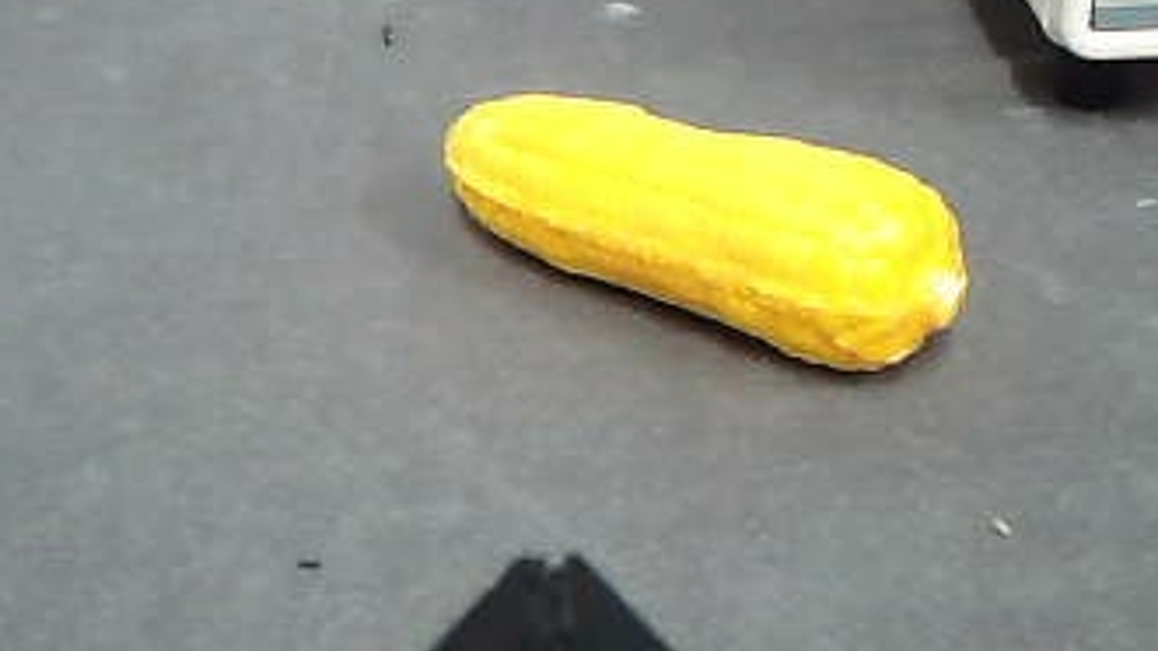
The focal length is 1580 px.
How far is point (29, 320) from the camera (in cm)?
38.2
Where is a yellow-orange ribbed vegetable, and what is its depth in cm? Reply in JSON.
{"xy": [820, 250], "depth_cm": 32.7}
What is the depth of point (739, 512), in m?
0.314
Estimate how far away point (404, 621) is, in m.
0.293
